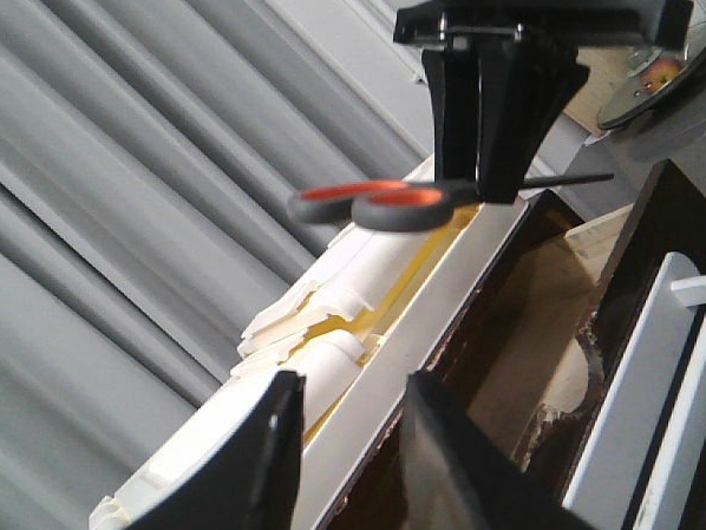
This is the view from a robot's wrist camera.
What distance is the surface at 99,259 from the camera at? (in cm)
77.7 centimetres
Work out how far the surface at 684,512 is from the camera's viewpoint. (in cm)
21.9 centimetres
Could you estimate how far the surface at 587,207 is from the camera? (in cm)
90.0 centimetres
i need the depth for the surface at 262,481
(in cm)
7.2 centimetres
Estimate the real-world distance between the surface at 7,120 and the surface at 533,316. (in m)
0.741 metres
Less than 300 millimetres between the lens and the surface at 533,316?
no
